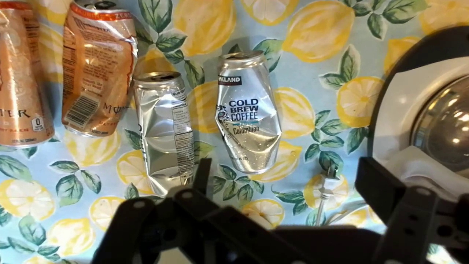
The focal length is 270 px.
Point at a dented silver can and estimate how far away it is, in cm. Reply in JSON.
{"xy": [249, 113], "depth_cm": 32.2}
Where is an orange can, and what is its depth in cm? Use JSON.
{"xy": [99, 69], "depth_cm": 30.8}
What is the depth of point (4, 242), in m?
0.421
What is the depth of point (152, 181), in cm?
34.2
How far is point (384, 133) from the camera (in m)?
0.359
